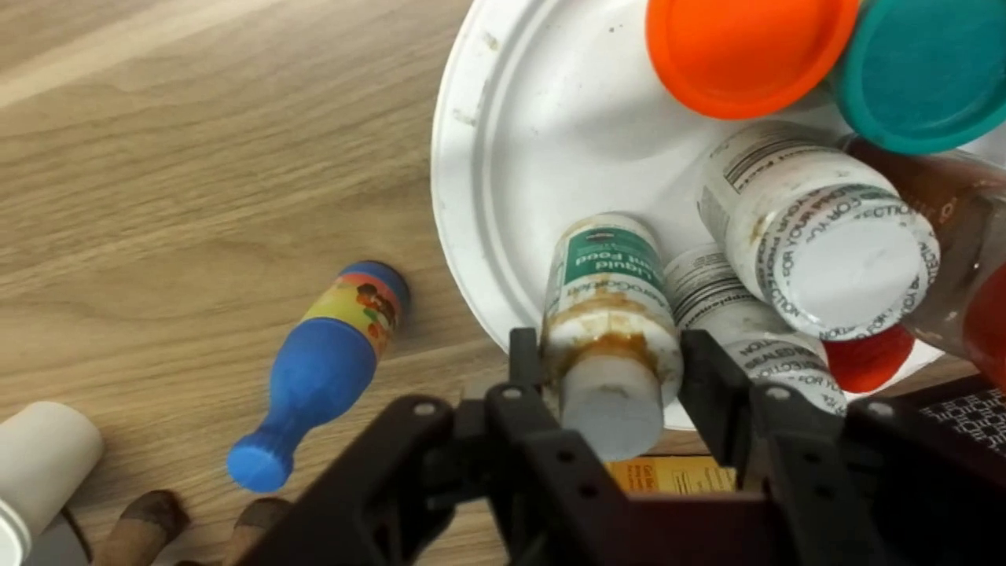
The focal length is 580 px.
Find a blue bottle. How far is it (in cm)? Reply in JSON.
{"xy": [333, 347], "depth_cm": 19.1}
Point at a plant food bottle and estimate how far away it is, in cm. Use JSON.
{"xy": [609, 332], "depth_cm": 15.6}
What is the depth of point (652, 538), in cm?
7.7
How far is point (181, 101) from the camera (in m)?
0.223
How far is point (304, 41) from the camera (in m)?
0.209
